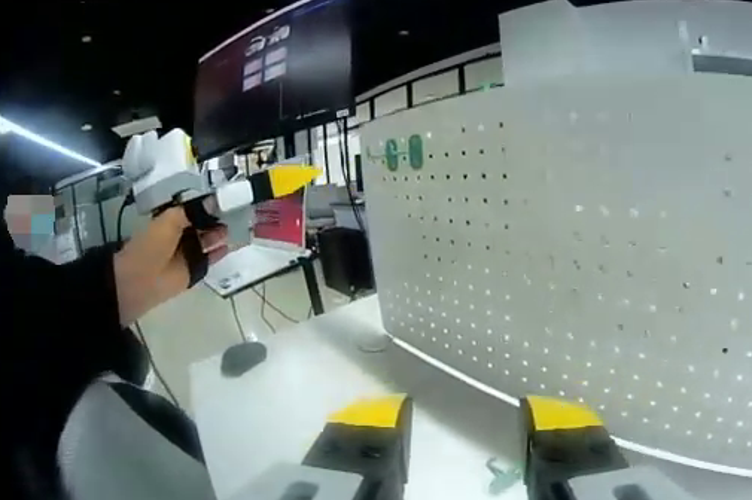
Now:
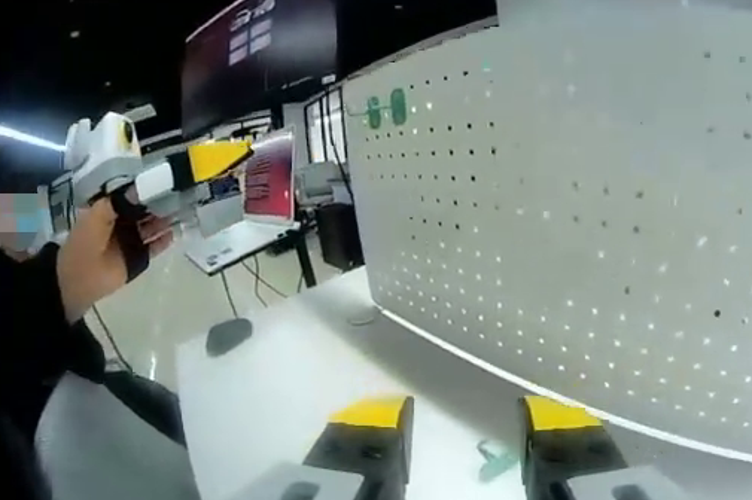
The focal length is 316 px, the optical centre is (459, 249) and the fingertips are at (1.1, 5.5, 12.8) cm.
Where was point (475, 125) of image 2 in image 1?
[489, 175]
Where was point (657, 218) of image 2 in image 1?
[648, 263]
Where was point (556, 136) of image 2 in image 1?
[560, 187]
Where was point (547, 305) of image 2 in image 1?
[550, 338]
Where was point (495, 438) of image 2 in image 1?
[502, 455]
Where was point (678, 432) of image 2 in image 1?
[668, 449]
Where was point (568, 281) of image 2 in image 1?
[568, 317]
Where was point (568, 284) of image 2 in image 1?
[568, 320]
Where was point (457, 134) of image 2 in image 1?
[471, 181]
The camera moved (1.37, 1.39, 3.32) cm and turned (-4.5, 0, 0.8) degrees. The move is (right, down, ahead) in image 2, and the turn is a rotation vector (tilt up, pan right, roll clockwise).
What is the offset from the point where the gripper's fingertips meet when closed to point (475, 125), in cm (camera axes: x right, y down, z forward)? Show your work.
Same point in image 1: (489, 175)
Lens distortion: too large to triangulate
Estimated depth ≈ 27.2 cm
Right of the camera ≈ 1.4 cm
Down from the camera ≈ -11.3 cm
From the fingertips = (right, down, depth) − fingertips = (1.4, -11.3, 27.2) − (1.1, 5.5, 12.8) = (0.3, -16.8, 14.4) cm
Between the fingers? no
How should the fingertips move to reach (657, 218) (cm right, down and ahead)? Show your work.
Same point in image 1: (648, 263)
Lens distortion: too large to triangulate
Estimated depth ≈ 19.1 cm
Right of the camera ≈ 14.0 cm
Down from the camera ≈ -2.2 cm
From the fingertips = (right, down, depth) − fingertips = (14.0, -2.2, 19.1) − (1.1, 5.5, 12.8) = (12.9, -7.7, 6.3) cm
Between the fingers? no
